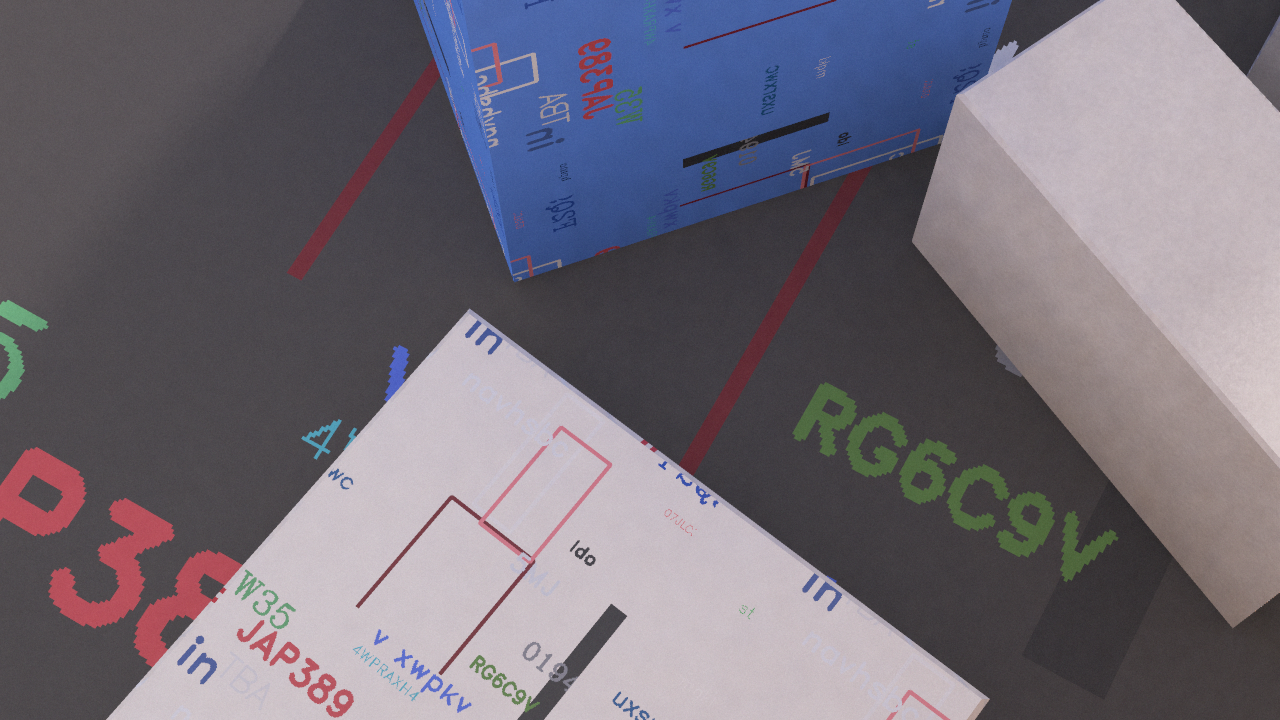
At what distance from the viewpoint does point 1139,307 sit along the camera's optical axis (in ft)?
0.754

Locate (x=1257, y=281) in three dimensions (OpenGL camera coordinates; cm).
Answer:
(7.5, 0.9, -23.0)

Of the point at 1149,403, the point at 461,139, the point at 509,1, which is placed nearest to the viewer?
the point at 509,1

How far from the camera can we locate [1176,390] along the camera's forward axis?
234 mm

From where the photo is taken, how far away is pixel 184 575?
267mm

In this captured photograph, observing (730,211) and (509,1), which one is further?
(730,211)

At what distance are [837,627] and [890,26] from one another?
0.078 meters

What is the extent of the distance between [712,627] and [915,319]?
0.066 m

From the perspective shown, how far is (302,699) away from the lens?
234 millimetres

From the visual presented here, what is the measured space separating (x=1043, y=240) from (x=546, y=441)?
0.069 metres

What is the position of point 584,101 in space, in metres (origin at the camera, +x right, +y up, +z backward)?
(-0.007, 0.032, -0.237)

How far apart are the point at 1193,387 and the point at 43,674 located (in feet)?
0.517

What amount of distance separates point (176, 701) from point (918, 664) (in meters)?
0.091

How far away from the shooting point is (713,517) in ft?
0.793

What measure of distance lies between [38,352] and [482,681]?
0.091 meters

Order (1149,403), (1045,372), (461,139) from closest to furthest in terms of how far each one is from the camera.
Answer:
(1149,403) → (1045,372) → (461,139)

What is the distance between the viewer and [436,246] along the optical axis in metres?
0.284

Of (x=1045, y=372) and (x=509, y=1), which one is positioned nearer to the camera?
(x=509, y=1)

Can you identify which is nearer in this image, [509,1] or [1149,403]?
[509,1]

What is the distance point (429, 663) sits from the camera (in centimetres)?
23.5

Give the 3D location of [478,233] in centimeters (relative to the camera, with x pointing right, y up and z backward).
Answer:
(-2.4, 1.9, -28.4)

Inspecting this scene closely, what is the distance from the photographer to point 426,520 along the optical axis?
9.52 inches

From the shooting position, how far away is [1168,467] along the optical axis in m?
0.250
